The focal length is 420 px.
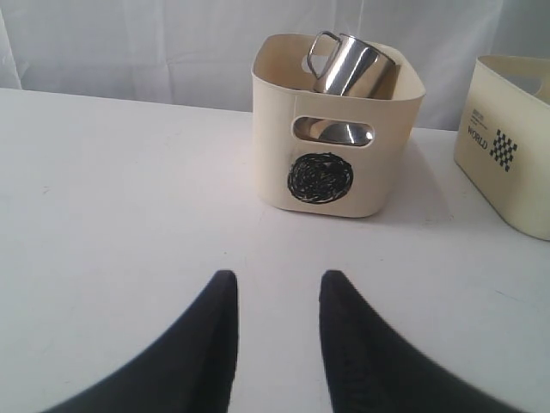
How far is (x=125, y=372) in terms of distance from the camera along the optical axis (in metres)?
0.070

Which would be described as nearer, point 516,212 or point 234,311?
point 234,311

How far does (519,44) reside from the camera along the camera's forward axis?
0.684 m

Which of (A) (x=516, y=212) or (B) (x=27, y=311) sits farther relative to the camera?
(A) (x=516, y=212)

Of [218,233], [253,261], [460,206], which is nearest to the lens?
[253,261]

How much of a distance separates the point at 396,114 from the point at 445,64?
15.06 inches

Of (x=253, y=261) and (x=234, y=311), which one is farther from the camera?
(x=253, y=261)

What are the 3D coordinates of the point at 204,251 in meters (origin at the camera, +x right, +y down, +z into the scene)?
(-0.067, 0.061, 0.405)

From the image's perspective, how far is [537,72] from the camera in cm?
59.5

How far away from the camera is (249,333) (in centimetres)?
32.7

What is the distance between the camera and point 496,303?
1.247ft

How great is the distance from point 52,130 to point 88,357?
40.9 cm

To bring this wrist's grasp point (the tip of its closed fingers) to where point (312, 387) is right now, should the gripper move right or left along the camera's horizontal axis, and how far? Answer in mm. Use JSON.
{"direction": "right", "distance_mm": 25}

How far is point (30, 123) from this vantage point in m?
0.618

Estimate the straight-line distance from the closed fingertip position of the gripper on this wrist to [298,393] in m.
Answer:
0.199

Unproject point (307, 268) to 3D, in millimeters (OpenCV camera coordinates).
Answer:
(32, 76, 397)

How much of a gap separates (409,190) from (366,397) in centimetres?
50.4

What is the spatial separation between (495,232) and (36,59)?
2.528 ft

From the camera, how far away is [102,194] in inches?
18.66

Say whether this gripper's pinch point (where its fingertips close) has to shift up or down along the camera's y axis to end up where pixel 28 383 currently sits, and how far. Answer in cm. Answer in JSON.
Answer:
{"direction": "down", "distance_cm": 9.6}

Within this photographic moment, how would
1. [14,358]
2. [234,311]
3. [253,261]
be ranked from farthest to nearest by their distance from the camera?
[253,261] → [14,358] → [234,311]

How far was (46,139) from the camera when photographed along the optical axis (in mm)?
579

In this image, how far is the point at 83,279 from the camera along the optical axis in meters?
0.360

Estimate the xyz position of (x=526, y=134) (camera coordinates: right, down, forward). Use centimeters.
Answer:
(26.7, -5.6, 45.1)

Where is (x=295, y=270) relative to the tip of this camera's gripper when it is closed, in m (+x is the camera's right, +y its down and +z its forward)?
(0.018, 0.045, 0.273)

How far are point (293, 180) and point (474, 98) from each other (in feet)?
0.975
